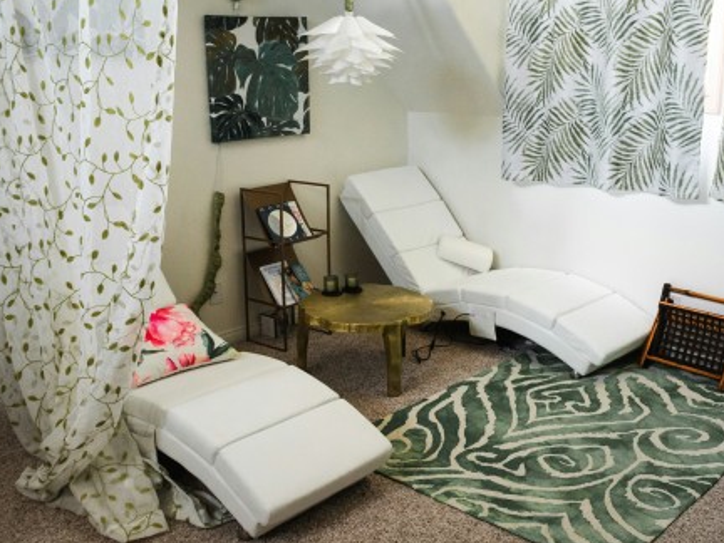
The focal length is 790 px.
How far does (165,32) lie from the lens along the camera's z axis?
7.53 feet

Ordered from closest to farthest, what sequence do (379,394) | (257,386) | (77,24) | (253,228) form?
(77,24) → (257,386) → (379,394) → (253,228)

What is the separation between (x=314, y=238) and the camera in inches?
172

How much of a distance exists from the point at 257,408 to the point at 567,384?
1.57 meters

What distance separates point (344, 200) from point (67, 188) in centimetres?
218

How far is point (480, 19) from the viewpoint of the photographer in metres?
3.99

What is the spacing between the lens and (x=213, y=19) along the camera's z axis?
3.86 meters

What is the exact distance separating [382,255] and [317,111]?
0.90 m

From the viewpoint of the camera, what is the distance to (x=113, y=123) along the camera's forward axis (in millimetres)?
2325

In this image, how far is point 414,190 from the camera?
460 cm

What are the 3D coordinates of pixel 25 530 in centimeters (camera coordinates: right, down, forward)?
(-107, 83, 259)

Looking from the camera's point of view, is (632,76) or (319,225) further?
(319,225)

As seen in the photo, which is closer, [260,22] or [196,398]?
[196,398]

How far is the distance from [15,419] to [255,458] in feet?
3.54

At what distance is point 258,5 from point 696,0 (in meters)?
2.12

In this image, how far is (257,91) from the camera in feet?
13.5

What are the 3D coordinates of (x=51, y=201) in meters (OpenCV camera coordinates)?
(-1.00, -0.22, 2.57)

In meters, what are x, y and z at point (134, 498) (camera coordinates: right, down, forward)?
(-0.74, 0.74, 2.62)

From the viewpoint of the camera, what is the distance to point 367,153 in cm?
472

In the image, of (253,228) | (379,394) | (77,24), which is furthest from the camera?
(253,228)

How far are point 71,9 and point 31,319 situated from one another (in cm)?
107

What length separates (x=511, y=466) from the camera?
2902 mm

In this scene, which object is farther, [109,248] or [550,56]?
[550,56]
